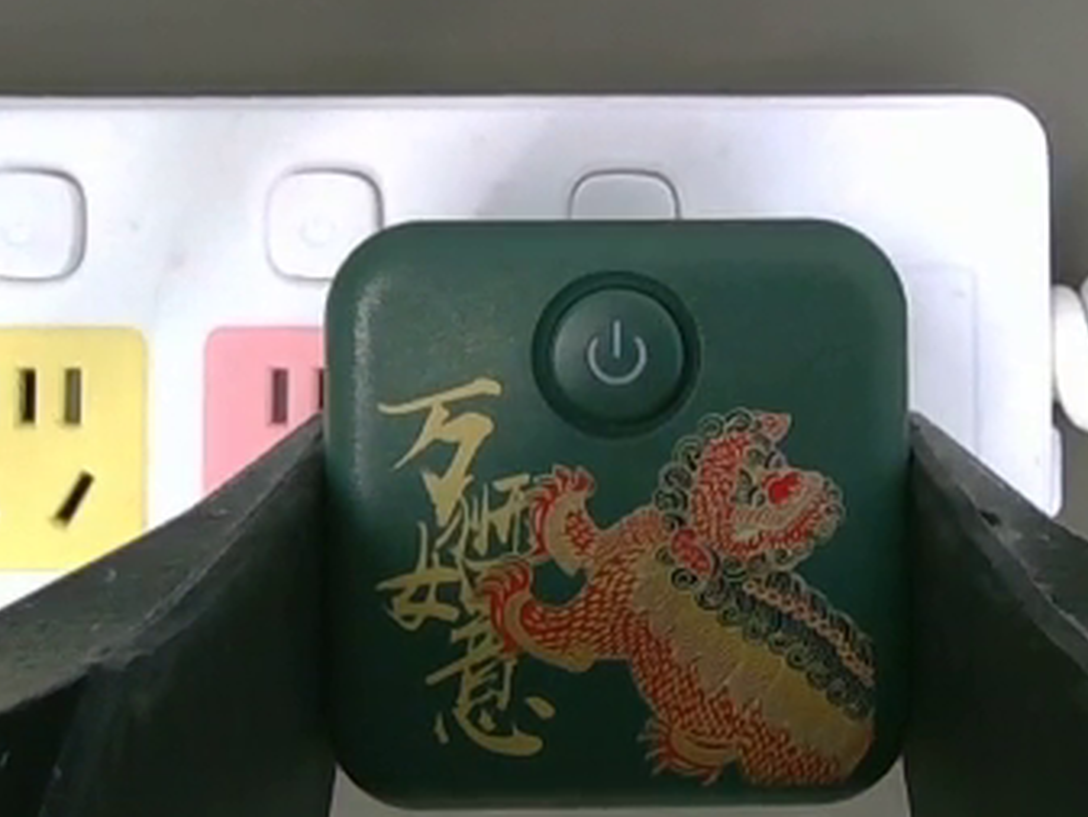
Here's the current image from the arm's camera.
If the white power strip at 921,166 tows the dark green square plug at 621,505 behind it, which way is the pair heading in the image, left or right?
right
If the dark green square plug at 621,505 were perfectly sharp in this shot, would any blur on the white power strip at 921,166 come from it being in front of the focus or behind the focus?
behind the focus
If the dark green square plug at 621,505 and the white power strip at 921,166 were packed in a box in reverse order from how the photo shows them, which side would the white power strip at 921,166 be on, left or right?
left
Would the dark green square plug at 621,505 need a longer hook than the white power strip at 921,166 to pull it in to the camera?
no
Trimming the picture strip by strip from its top, does the dark green square plug at 621,505 survive longer than the white power strip at 921,166?
yes
